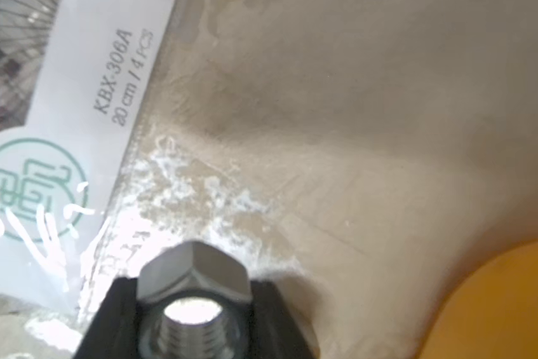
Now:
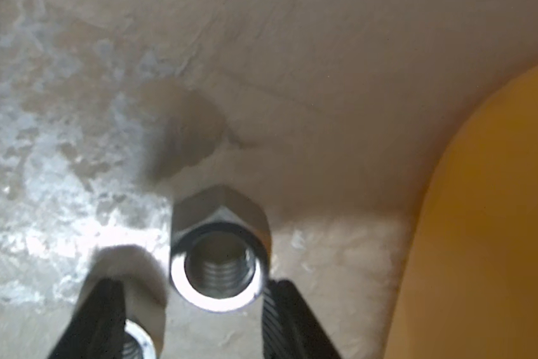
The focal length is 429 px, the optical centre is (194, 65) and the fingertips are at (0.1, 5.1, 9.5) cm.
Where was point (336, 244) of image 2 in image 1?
out of view
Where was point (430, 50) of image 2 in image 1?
[454, 224]
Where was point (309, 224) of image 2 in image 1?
[345, 340]
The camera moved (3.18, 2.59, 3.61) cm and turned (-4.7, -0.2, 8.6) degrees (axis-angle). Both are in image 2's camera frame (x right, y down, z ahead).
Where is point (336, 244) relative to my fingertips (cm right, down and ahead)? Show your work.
Match in image 1: out of view, so can't triangulate
Depth by eye ≈ 11.3 cm
Right of the camera ≈ 3.8 cm
Down from the camera ≈ 4.4 cm
From the fingertips = (right, down, depth) - fingertips = (3.8, 4.4, 11.3) - (0.1, 5.1, 9.5) = (3.7, -0.7, 1.8) cm
Between the fingers? no
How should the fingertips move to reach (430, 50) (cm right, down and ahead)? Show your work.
Match in image 1: (454, 224)
Lens distortion: small, but non-square pixels can throw off triangulation
Depth by eye ≈ 10.0 cm
Right of the camera = (x - centre x) * depth / focal length = (430 - 194) * 10.0 / 429 = 5.5 cm
Down from the camera = (y - centre y) * depth / focal length = (50 - 65) * 10.0 / 429 = -0.3 cm
From the fingertips = (right, down, depth) - fingertips = (5.5, -0.3, 10.0) - (0.1, 5.1, 9.5) = (5.4, -5.4, 0.5) cm
Between the fingers? no
